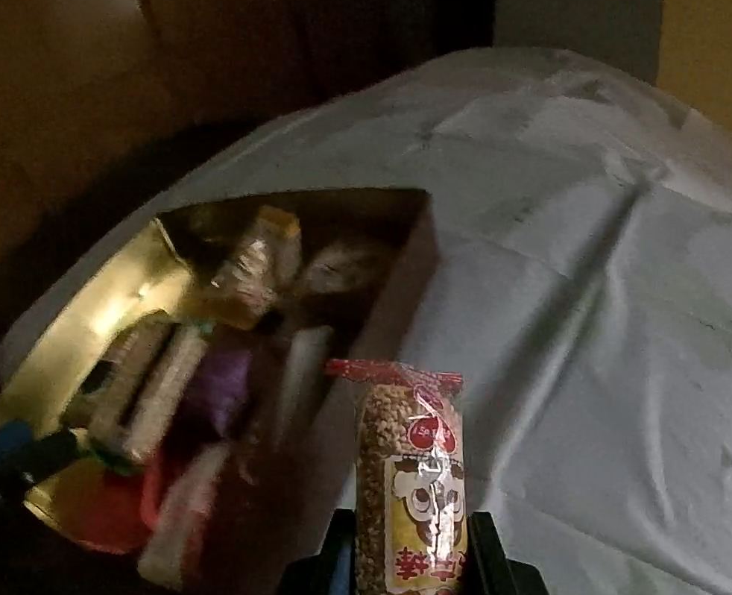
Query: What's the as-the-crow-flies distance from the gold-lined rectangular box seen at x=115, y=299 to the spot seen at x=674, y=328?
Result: Just about 44.2 cm.
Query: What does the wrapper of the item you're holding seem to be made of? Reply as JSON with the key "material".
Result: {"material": "clear plastic"}
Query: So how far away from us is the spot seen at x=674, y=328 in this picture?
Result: It's roughly 24.5 cm from the lens.
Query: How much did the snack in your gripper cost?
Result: Can't tell from the photo.
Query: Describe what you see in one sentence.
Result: A gripper holds a wrapped grain snack bar over a pale, creased cloth, beside an open box with a shiny gold inside that holds assorted wrapped items, in a dimly lit room.
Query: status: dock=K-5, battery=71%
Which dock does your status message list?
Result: Dock K-5
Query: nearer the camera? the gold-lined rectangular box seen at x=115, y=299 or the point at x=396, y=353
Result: That's the point at x=396, y=353.
